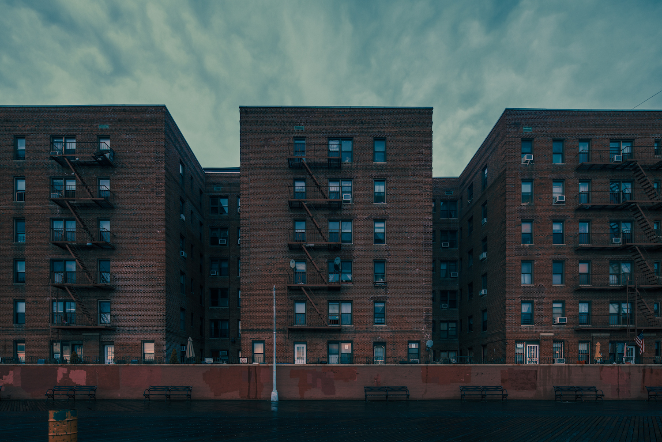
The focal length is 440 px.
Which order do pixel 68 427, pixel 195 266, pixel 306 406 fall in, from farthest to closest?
pixel 195 266
pixel 306 406
pixel 68 427

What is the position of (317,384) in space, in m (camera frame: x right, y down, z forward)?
(-0.80, 9.35, 25.20)

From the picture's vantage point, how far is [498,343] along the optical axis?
1355 inches

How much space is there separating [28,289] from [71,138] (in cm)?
1166

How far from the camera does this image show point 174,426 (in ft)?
55.8

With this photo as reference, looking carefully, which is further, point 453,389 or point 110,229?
point 110,229

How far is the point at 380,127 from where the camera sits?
113 feet

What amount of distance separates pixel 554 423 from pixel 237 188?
3584 centimetres

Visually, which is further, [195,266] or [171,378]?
[195,266]

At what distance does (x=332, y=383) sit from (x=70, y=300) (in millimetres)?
20835

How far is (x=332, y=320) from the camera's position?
108 feet

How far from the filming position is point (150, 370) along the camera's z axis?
2531 cm

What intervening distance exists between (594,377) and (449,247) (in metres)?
22.6

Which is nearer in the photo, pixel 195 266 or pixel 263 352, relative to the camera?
pixel 263 352

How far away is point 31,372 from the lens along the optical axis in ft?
84.0

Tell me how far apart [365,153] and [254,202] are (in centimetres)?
942

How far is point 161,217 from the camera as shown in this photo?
1297 inches

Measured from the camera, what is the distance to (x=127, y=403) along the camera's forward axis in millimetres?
23359

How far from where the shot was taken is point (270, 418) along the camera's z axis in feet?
61.4

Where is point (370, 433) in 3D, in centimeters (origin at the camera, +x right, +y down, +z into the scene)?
(139, 757, 1566)

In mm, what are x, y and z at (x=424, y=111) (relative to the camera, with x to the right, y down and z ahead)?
(7274, -8530, 34312)

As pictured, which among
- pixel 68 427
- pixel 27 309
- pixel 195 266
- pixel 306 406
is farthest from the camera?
pixel 195 266

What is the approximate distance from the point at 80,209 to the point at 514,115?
3385cm
